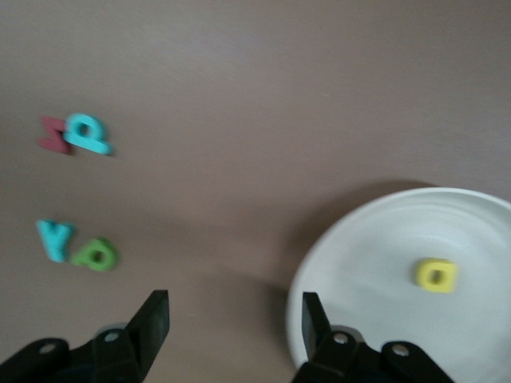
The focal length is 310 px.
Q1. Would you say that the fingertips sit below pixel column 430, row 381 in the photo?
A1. No.

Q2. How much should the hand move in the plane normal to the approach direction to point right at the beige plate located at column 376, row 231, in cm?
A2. 10.0 cm to the right, 2.3 cm up.

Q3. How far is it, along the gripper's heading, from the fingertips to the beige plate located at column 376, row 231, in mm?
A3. 68 mm.

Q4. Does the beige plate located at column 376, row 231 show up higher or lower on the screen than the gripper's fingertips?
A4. Higher.

